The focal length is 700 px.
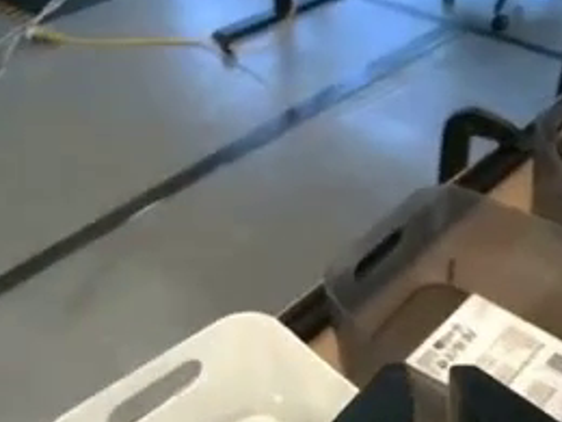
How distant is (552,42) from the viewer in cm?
298.2

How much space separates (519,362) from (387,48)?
2692 millimetres

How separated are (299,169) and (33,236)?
818mm

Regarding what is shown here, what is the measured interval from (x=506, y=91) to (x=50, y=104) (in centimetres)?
169.8

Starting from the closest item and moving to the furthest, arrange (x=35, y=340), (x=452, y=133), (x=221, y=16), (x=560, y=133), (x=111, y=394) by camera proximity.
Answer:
(x=111, y=394) < (x=560, y=133) < (x=452, y=133) < (x=35, y=340) < (x=221, y=16)

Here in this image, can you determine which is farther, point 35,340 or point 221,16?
point 221,16

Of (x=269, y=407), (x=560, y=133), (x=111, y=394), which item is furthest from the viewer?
(x=560, y=133)

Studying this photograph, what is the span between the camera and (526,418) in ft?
0.261

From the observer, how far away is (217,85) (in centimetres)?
276.9

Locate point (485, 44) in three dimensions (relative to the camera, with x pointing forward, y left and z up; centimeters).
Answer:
(298.5, -87.5, 70.5)

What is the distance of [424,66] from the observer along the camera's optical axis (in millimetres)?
2838

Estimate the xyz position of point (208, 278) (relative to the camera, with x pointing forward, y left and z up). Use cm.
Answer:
(186.8, 18.6, -18.0)

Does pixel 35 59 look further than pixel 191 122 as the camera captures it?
Yes

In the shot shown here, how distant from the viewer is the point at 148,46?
121.24 inches

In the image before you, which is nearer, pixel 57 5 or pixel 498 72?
pixel 498 72

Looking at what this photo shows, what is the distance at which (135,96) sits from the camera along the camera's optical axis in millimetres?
2723

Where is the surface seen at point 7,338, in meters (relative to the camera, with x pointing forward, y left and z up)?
(1.731, 0.655, -0.311)

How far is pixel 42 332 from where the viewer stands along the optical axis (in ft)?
5.700

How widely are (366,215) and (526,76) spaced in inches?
44.03

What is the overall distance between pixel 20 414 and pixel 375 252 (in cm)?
131.8

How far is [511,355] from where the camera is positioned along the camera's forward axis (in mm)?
426

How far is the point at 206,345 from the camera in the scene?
38.1cm

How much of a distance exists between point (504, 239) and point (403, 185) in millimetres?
1729
